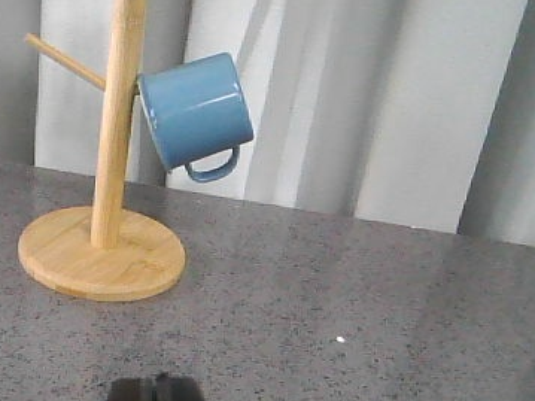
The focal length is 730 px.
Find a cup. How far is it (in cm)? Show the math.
Pixel: (194, 103)
Edge pixels: (153, 134), (246, 108)
Size in pixels = sqrt((246 - 153)**2 + (134 - 108)**2) = 97 px
Real size ~ 6.7 cm
Distance from the camera = focal length * real size / size in pixels = 730 * 6.7 / 97 = 50.4 cm
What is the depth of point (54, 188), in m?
0.669
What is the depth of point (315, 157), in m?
0.681
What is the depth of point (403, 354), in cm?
51.3
